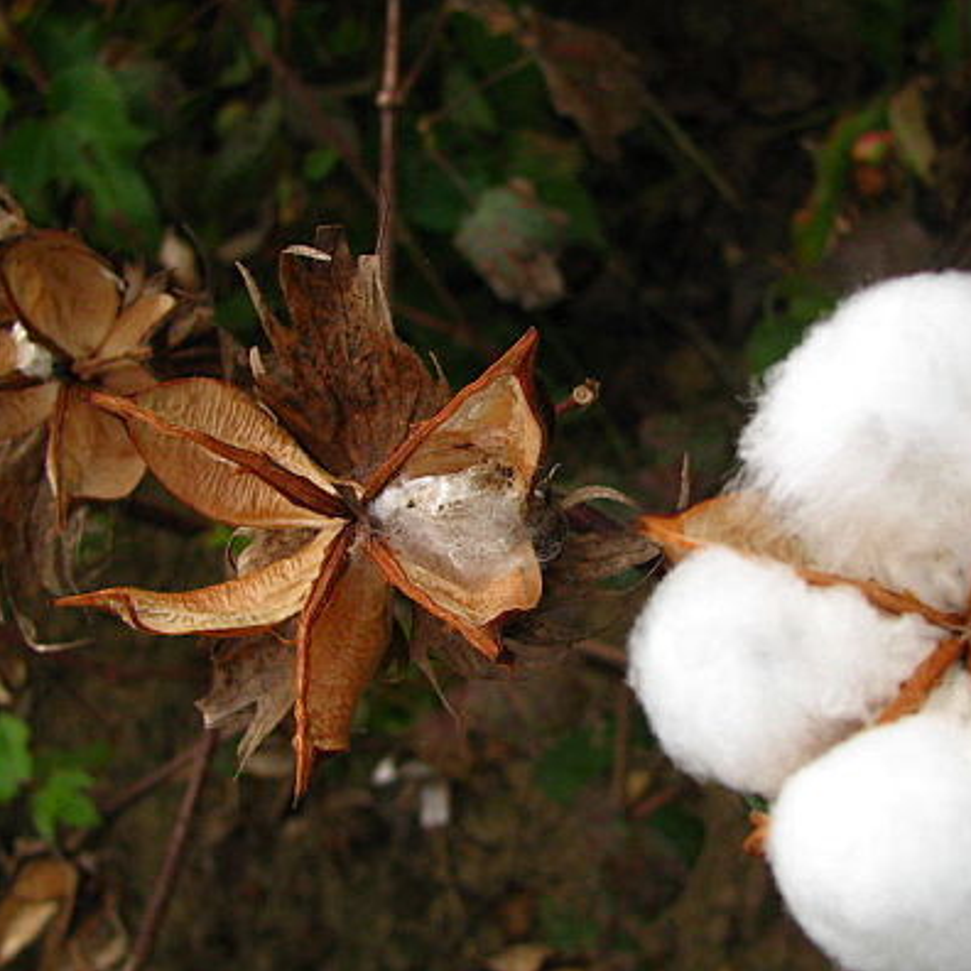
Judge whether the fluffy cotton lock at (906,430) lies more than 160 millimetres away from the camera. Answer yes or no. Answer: yes
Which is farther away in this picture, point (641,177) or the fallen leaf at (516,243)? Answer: Ranking point (641,177) and the fallen leaf at (516,243) by depth, the farther comes out as point (641,177).
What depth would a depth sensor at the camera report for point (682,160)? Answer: The camera is separated from point (682,160) by 480 millimetres.
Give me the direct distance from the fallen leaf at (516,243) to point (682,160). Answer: The fallen leaf at (516,243) and point (682,160) sit about 78 millimetres from each other.
